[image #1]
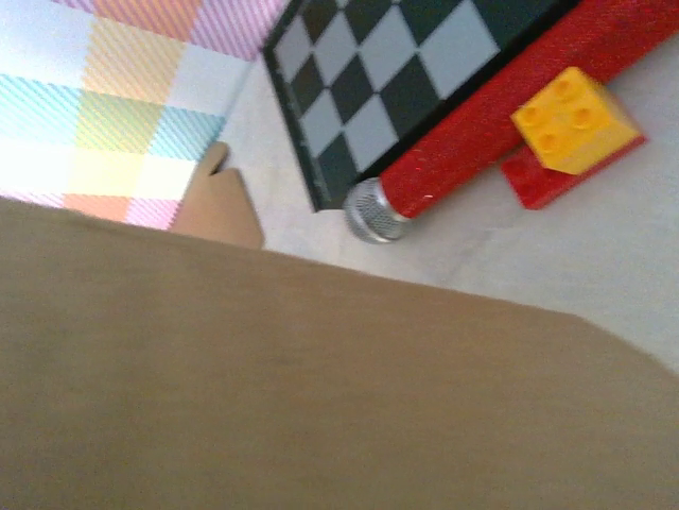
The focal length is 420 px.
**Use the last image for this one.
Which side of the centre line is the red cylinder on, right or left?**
right

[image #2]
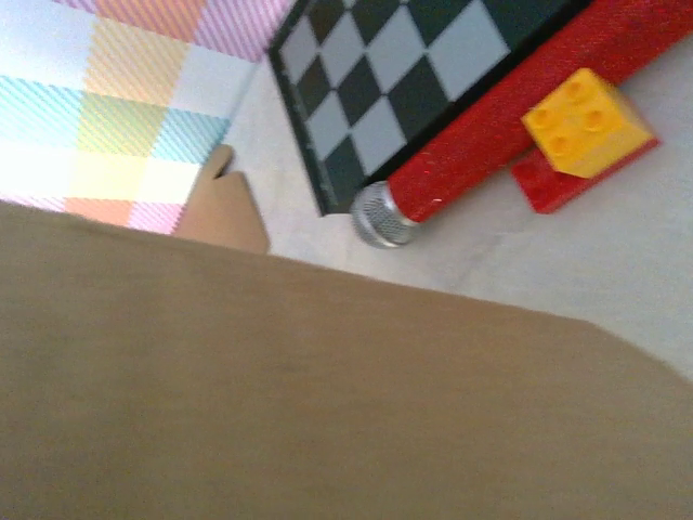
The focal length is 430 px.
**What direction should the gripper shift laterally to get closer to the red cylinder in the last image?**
right

